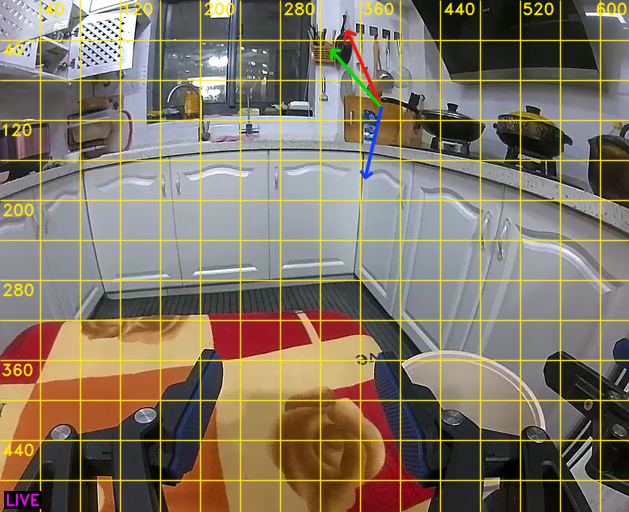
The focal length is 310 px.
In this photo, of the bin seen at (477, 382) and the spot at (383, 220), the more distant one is the spot at (383, 220).
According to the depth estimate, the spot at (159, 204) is 131.5 cm from the camera.
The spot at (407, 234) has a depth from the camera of 115.9 cm.
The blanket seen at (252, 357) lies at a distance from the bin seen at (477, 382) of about 39.6 cm.
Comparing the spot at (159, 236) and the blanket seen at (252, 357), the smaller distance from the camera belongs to the blanket seen at (252, 357).
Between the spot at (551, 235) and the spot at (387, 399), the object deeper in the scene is the spot at (551, 235).
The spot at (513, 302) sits 65.8 cm from the camera.
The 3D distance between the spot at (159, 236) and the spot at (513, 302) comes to 146.8 cm.
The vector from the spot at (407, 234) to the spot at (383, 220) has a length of 21.6 cm.
